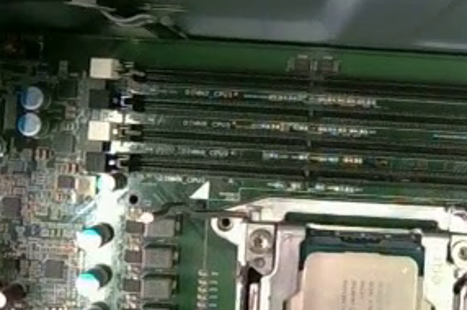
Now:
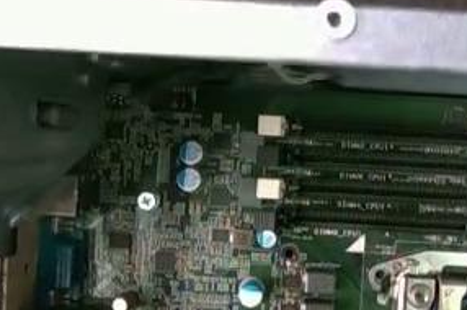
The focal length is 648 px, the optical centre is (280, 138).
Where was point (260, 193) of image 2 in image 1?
[91, 135]
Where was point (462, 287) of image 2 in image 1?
[301, 233]
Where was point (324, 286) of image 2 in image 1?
[164, 231]
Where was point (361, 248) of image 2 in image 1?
[205, 195]
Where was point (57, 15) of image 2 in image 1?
out of view
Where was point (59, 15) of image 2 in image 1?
out of view
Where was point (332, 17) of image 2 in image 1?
out of view
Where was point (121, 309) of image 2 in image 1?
out of view
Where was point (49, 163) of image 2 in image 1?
out of view
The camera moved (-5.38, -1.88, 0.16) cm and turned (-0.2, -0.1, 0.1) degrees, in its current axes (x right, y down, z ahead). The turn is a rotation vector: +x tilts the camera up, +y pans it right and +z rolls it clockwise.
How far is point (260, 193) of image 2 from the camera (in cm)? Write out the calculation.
Same point in image 1: (91, 135)
Lens distortion: small
Corrected for the turn = (91, 135) rotated by (0.2, 0.1, -0.1) degrees = (92, 133)
Parallax in x = 92 - 260 = -168 px
Pixels from centre = 92 - 280 = -188 px
Depth = (focal length * move right - pixels from centre * move ahead) / parallax = (648 * (-5.38) - (-188) * 0.16) / (-168) = (-3486.24 - (-30.08)) / (-168) = -3456.16 / (-168) = 20.6 cm
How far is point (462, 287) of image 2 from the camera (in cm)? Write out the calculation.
Same point in image 1: (301, 233)
Lens distortion: small
Corrected for the turn = (301, 233) rotated by (0.2, 0.1, -0.1) degrees = (302, 231)
Parallax in x = 302 - 462 = -160 px
Pixels from centre = 302 - 280 = 22 px
Depth = (focal length * move right - pixels from centre * move ahead) / parallax = (648 * (-5.38) - 22 * 0.16) / (-160) = (-3486.24 - 3.52) / (-160) = -3489.76 / (-160) = 21.8 cm
